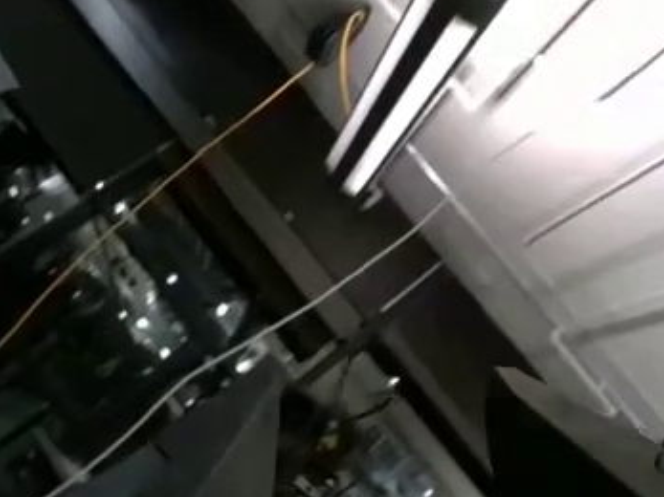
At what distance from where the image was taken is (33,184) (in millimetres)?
3341

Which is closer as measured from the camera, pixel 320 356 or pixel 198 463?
pixel 198 463

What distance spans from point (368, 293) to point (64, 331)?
170.3 centimetres

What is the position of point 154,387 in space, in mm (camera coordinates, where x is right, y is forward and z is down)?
(-990, 3359, 771)

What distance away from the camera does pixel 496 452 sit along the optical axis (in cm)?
9.9

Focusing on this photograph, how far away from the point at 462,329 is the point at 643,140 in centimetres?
166.3

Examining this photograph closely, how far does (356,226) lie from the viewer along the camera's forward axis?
365.6cm

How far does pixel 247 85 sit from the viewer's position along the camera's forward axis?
3657mm

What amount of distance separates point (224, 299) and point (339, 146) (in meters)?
1.333

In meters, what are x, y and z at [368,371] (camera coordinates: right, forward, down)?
(0.211, 3.635, 0.732)

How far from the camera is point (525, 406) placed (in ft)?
0.291

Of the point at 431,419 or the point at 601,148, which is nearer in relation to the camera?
the point at 601,148

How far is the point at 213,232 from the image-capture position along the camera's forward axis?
3511 millimetres

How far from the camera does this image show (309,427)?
617 millimetres

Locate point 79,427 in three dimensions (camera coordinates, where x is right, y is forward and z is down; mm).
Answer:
(-1367, 3232, 967)

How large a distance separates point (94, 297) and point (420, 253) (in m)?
1.887

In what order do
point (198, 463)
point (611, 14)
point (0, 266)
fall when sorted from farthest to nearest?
point (0, 266)
point (611, 14)
point (198, 463)

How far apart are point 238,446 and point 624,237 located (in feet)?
9.320

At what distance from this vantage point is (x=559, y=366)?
3.499 meters

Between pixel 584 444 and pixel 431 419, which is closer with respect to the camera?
pixel 584 444

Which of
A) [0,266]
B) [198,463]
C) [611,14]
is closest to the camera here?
[198,463]

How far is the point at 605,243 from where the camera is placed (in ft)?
9.000

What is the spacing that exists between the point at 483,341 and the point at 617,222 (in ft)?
4.179
